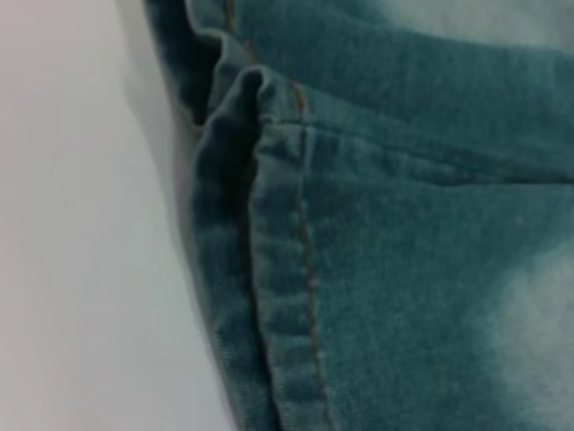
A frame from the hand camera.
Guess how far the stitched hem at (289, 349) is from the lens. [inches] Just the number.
8.8
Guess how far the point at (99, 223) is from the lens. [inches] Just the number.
8.4
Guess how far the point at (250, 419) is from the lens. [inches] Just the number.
8.4
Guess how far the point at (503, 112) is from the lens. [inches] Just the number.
12.3
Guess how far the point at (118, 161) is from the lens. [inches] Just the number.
8.7
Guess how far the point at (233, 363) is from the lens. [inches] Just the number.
8.5
